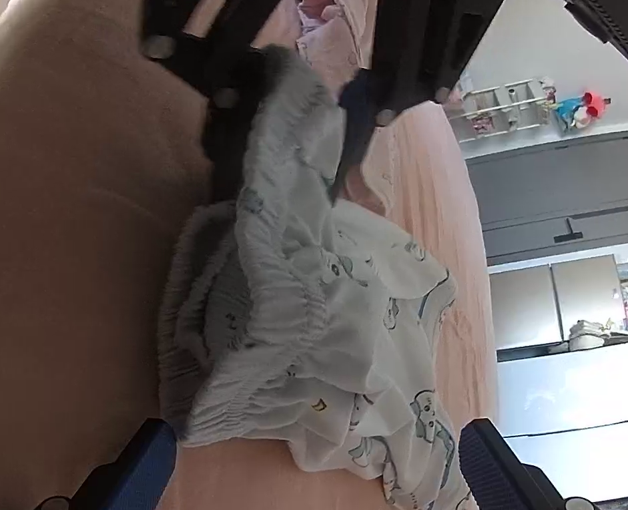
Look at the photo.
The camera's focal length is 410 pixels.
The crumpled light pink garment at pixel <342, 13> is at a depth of 262 millimetres.
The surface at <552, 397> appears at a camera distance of 1635 millimetres.
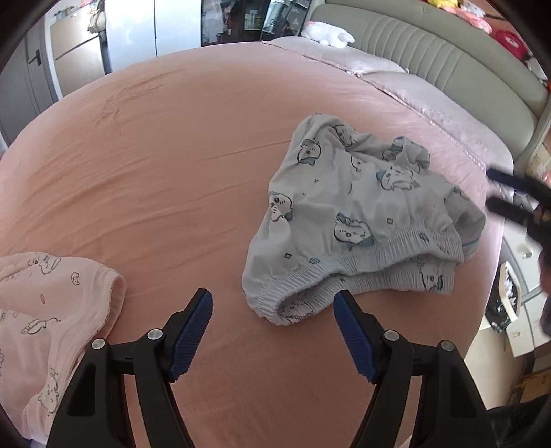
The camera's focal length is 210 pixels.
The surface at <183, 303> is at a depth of 140 millimetres.
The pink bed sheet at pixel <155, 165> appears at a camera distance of 214 millimetres.
